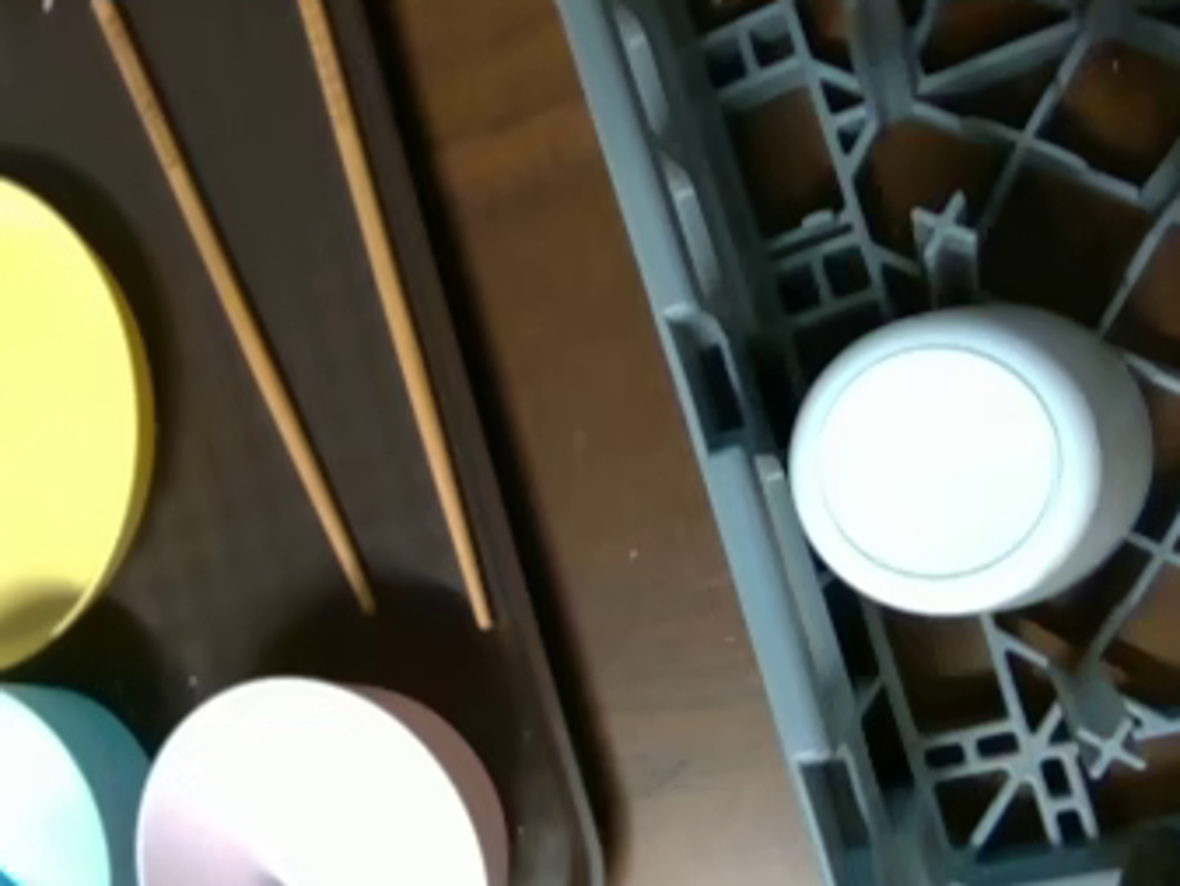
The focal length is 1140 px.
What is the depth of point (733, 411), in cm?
23.9
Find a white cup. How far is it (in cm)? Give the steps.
Pixel: (971, 450)
Endpoints: (950, 314), (992, 606)
Span in pixels = sqrt((992 - 950)**2 + (606 - 314)**2) = 295 px
Physical span ~ 5.5 cm
Distance from the camera = focal length * physical span / span in pixels = 1140 * 5.5 / 295 = 21.3 cm
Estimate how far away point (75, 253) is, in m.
0.392
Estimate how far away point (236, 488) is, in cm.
39.0
